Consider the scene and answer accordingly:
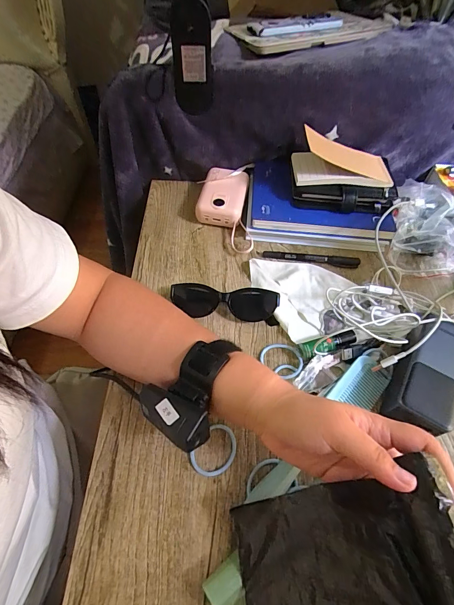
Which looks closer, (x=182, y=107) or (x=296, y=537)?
(x=296, y=537)

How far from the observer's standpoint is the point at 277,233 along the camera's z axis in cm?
49.3

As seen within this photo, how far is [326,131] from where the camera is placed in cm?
49.7

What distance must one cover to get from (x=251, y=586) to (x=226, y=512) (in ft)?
0.195

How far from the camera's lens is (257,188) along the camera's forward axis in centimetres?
52.1

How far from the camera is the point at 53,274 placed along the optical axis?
292mm

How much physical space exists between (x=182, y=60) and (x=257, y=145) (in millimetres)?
151

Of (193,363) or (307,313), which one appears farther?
(307,313)

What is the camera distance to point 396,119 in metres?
0.485

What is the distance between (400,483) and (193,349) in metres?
0.187

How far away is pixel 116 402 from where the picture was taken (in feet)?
1.175

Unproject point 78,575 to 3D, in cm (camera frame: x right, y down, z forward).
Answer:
(-12.4, 22.9, 27.7)

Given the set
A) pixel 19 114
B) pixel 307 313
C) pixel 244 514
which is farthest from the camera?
pixel 19 114

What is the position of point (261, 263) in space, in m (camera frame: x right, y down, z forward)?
(0.049, -0.055, 0.471)

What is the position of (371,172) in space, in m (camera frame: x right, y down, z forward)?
(0.206, -0.185, 0.471)

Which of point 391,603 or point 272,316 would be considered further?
point 272,316

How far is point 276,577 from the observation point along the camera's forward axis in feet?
0.819

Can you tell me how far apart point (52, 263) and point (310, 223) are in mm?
343

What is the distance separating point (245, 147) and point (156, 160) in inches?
5.73

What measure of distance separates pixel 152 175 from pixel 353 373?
43.8 centimetres

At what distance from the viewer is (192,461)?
12.95 inches

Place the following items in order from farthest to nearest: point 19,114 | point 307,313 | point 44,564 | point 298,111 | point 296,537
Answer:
point 19,114 > point 298,111 > point 307,313 > point 44,564 > point 296,537

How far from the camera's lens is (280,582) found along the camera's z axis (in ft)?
0.807
